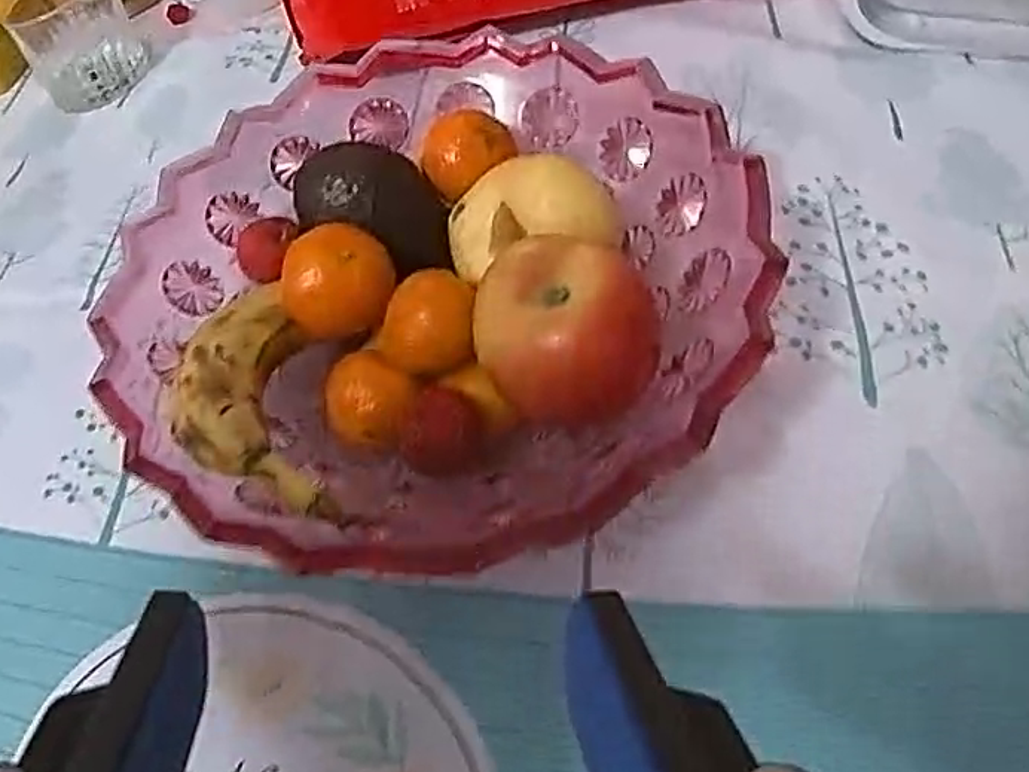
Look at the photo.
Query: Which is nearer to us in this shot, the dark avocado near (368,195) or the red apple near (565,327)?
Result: The red apple is in front.
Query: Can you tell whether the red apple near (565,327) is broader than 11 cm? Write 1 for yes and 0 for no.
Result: 0
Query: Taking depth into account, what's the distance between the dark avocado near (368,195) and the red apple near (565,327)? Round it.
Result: It's about 13 cm.
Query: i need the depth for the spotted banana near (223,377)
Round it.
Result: The depth is 34 cm.
